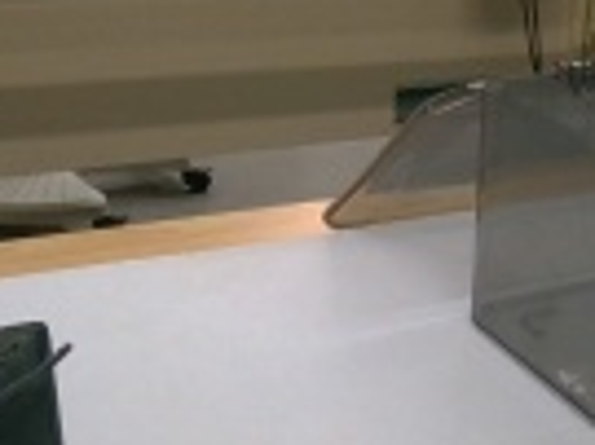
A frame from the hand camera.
Along the viewing direction, how far away is the surface at (200, 354) (inches)? Return JSON.
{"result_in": 14.6}
quick check: the surface at (372, 191) or the surface at (368, 59) closer to cam? Return JSON.
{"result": "surface at (372, 191)"}
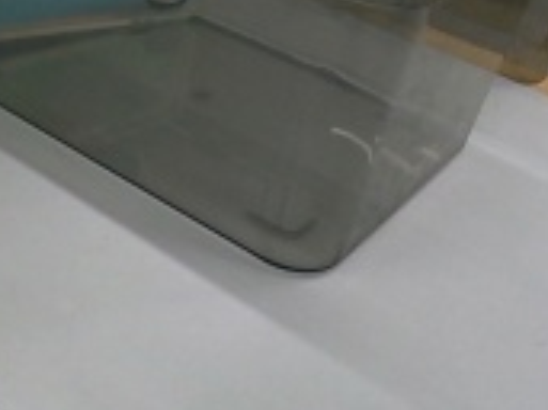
Along the viewing direction, how far away is the surface at (395, 68) (inches)? Return JSON.
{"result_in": 8.2}
